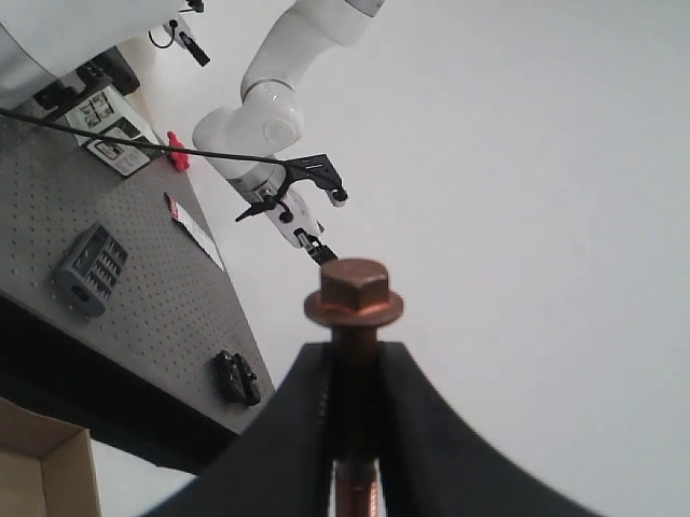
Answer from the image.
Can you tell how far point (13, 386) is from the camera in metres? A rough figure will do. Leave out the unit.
0.5
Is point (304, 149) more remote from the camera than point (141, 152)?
yes
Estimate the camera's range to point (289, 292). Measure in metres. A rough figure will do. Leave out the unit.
1.2
